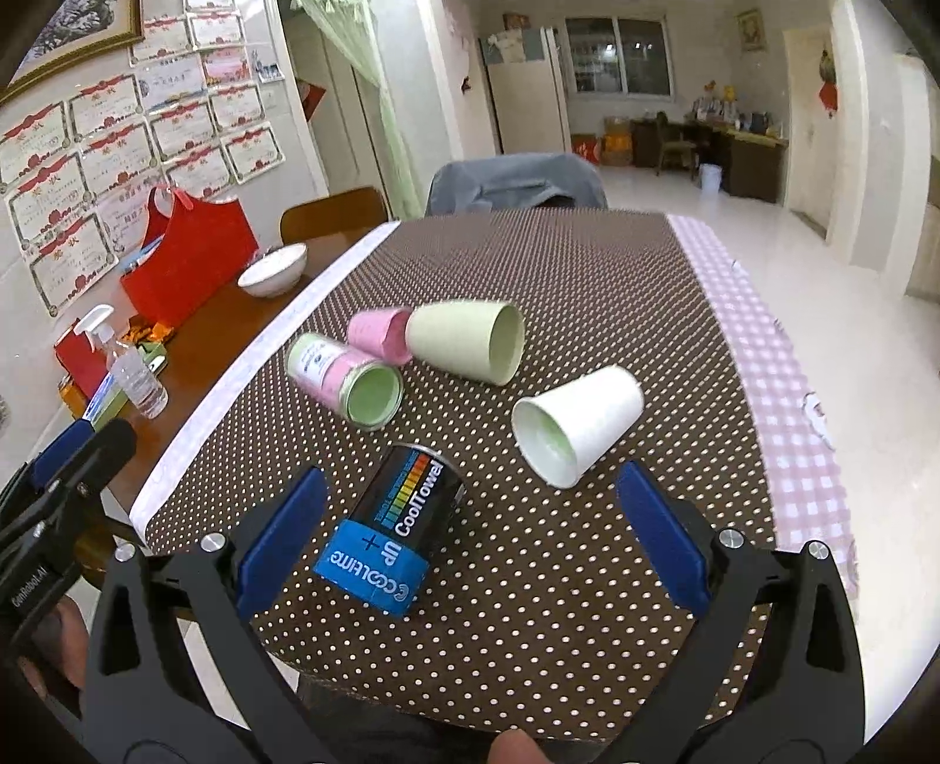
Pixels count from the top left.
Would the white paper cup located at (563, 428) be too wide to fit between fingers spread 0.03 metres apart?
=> yes
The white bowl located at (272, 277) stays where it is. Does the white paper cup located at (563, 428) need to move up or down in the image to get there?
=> up
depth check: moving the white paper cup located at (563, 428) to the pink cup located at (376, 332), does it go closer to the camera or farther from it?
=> farther
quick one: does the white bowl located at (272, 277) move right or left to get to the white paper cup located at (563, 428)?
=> right
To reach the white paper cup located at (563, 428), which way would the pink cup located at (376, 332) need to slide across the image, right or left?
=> right
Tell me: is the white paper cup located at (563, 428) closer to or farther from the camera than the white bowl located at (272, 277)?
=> closer
